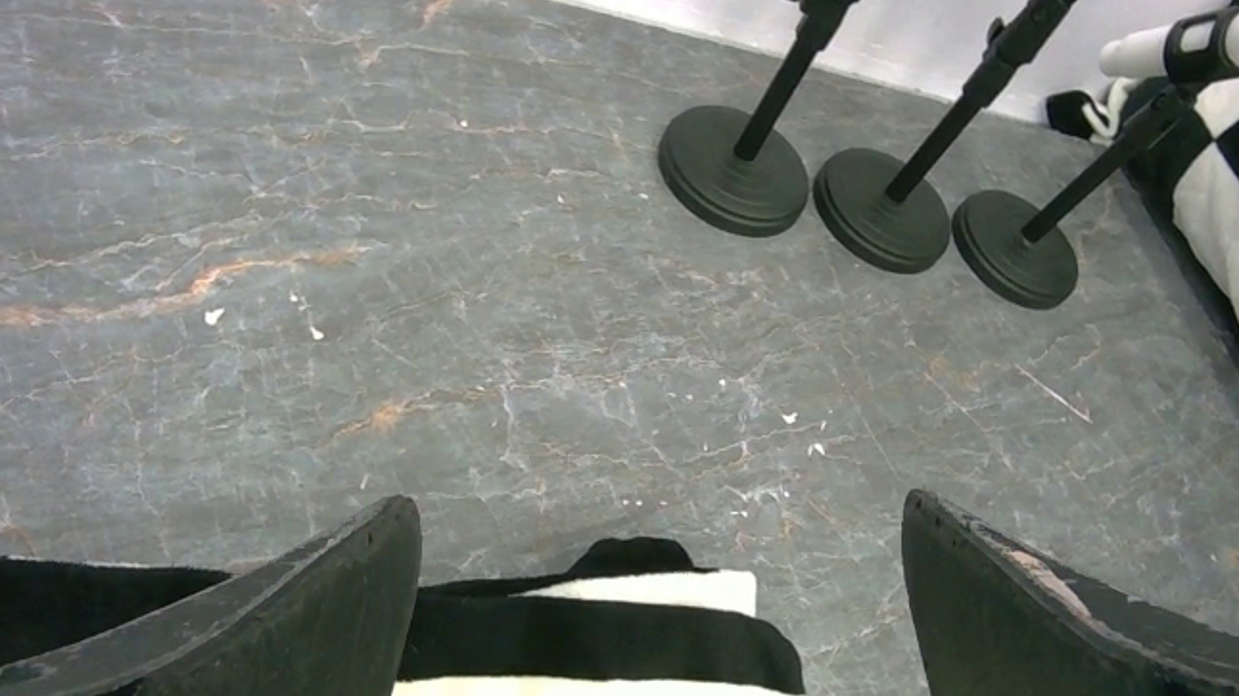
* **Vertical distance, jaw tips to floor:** 247 millimetres
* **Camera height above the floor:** 377 millimetres
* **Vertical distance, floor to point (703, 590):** 38 millimetres
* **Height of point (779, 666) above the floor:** 27 millimetres
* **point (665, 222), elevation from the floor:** 0 millimetres
